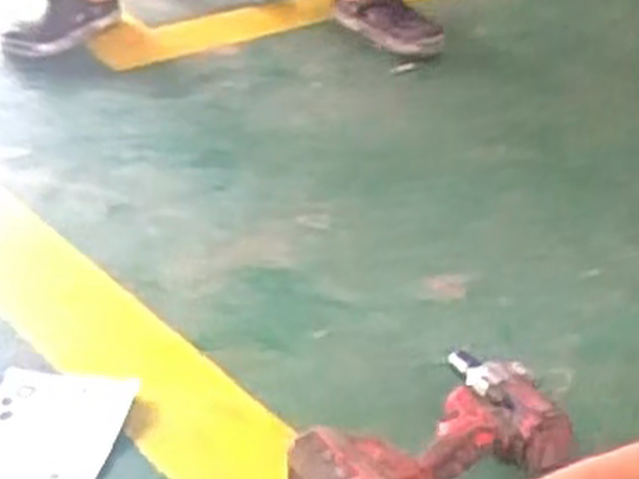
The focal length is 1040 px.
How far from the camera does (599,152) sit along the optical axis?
154.0cm

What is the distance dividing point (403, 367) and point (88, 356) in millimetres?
327

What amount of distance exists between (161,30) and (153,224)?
0.64 meters

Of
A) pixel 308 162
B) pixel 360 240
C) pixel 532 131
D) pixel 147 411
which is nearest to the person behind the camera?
pixel 147 411

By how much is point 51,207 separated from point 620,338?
71.2 centimetres

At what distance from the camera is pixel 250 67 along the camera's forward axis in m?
1.77

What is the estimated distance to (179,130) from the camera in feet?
4.99

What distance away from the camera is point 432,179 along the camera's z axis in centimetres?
147.6

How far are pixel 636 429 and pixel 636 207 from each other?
0.46 m

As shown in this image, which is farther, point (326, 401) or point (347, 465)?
point (326, 401)

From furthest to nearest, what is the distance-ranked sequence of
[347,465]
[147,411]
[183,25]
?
1. [183,25]
2. [147,411]
3. [347,465]

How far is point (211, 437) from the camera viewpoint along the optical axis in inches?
40.00

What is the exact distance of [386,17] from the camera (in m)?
1.81

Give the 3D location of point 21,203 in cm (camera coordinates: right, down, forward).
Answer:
(-36.2, -4.3, 133.9)

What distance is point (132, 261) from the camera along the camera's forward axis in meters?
1.26

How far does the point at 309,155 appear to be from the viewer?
147.8 centimetres

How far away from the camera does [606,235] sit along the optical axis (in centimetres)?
133.3

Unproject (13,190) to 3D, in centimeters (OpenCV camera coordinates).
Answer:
(-37.7, -6.0, 136.0)

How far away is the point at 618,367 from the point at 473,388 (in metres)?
0.21

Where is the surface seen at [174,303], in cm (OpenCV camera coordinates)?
(-16.3, 7.3, 120.9)

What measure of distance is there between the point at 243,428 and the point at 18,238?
0.40 metres

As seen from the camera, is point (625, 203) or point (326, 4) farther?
point (326, 4)

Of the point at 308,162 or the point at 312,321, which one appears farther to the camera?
the point at 308,162
